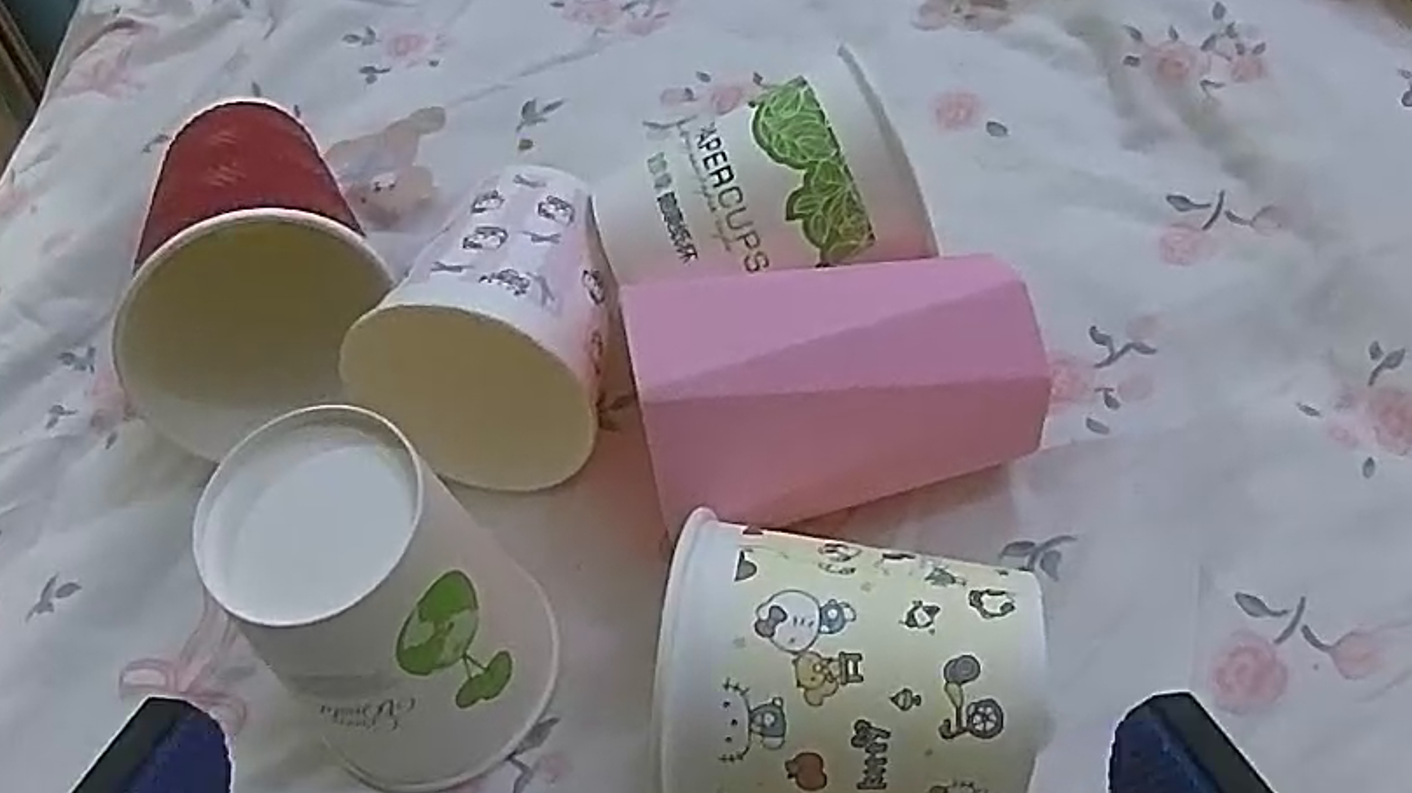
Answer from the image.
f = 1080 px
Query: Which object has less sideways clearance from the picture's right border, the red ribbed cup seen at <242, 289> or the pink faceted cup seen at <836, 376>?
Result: the pink faceted cup
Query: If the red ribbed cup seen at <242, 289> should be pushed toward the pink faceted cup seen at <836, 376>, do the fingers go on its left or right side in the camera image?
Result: left
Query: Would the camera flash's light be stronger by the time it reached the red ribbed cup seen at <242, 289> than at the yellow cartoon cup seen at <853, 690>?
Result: no
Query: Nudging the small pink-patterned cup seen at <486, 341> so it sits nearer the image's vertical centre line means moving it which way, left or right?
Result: right
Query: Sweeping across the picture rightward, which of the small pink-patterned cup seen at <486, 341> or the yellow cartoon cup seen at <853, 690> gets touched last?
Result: the yellow cartoon cup
